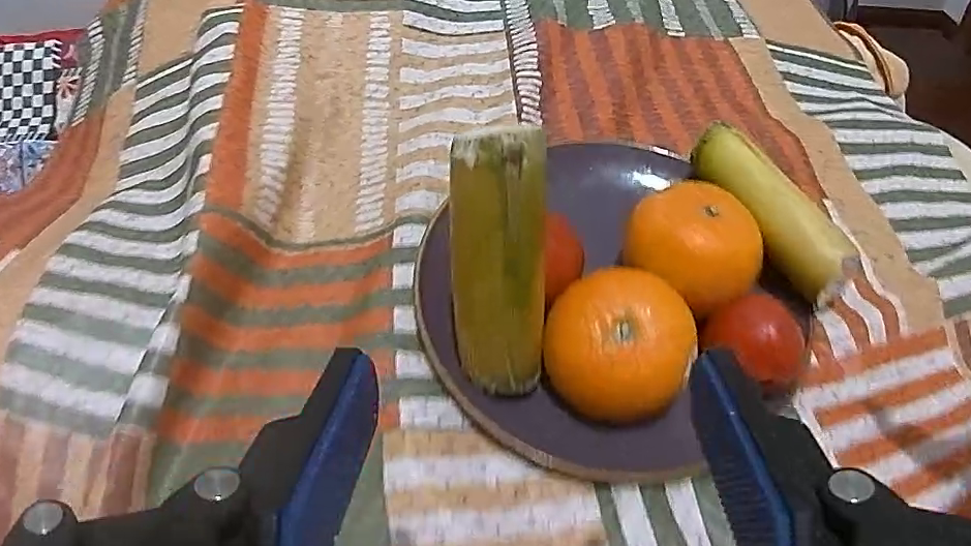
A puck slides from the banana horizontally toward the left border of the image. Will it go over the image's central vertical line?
Yes.
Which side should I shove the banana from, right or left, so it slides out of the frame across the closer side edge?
Left.
